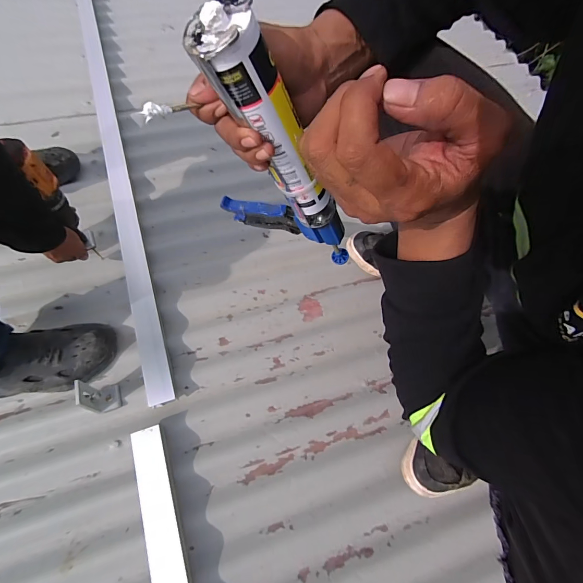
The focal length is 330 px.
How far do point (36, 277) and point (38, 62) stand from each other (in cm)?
61.4

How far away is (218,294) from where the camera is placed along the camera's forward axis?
0.69 metres

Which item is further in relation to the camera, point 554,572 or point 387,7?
point 387,7

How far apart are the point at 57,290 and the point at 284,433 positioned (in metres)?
0.53

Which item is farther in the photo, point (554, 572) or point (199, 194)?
point (199, 194)

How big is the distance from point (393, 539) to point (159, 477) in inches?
15.43

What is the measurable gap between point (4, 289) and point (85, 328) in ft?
0.68

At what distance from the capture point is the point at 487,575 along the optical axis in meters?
0.53

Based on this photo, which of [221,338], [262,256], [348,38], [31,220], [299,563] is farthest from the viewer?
[262,256]

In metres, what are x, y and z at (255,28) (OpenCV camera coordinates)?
(-0.023, -0.172, 0.214)

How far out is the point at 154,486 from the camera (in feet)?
1.65

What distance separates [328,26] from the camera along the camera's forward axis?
0.28 meters

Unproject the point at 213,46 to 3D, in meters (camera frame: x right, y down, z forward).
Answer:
(-0.050, -0.158, 0.210)

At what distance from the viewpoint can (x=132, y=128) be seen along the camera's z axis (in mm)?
874

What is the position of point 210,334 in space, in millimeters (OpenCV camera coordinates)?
(-161, 85, 648)

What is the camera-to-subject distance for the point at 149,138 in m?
0.85

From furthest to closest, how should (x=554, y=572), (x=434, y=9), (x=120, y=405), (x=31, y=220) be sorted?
1. (x=120, y=405)
2. (x=31, y=220)
3. (x=434, y=9)
4. (x=554, y=572)

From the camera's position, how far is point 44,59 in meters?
0.85

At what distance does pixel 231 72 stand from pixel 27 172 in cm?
41.1

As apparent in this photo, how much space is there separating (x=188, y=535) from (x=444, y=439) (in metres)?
0.44

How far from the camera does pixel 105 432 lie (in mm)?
552

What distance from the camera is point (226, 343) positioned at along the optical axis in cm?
64.5

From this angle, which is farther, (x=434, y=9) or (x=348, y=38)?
(x=434, y=9)
